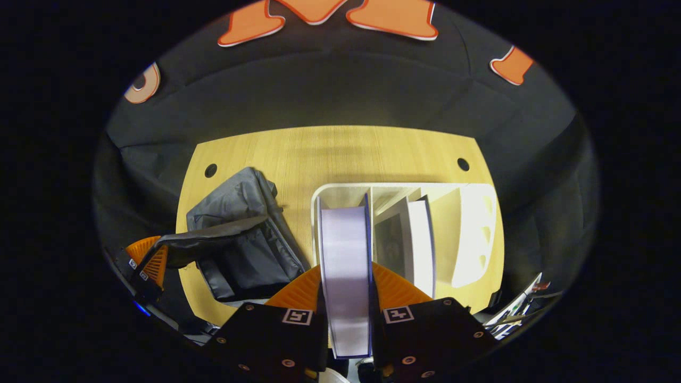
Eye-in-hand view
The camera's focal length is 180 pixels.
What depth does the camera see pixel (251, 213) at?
~34.0 cm.

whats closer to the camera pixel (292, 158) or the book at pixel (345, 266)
The book at pixel (345, 266).

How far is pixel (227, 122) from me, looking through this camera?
~38.0 cm.

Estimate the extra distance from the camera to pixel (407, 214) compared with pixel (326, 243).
~6.6 cm.

